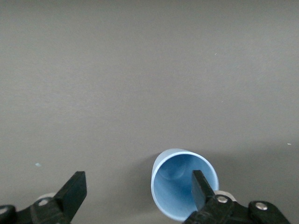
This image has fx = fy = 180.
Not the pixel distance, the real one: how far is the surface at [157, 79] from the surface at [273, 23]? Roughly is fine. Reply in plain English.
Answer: The surface at [157, 79] and the surface at [273, 23] are 10 in apart.
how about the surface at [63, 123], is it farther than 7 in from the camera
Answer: Yep
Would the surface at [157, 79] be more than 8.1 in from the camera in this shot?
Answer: Yep
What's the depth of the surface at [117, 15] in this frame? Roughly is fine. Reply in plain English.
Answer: Measured from the camera, the surface at [117, 15] is 13 in away.
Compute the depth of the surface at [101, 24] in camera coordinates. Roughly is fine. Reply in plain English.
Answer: The estimated depth of the surface at [101, 24] from the camera is 13 in.
